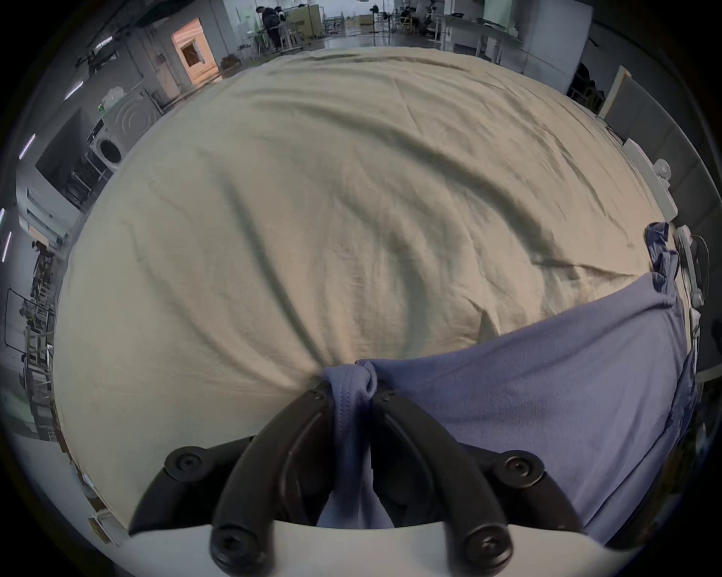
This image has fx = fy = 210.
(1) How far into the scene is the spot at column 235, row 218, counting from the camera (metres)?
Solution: Approximately 0.118 metres.
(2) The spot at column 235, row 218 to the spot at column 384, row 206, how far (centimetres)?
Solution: Roughly 9.4 centimetres.
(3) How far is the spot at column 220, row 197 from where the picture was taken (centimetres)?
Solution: It's about 12.7 centimetres away.
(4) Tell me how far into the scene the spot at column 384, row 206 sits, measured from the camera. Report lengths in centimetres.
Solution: About 11.5 centimetres.
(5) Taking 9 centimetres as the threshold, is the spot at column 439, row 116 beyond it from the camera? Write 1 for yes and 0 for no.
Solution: 1
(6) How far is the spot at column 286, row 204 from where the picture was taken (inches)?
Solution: Maybe 4.7 inches.
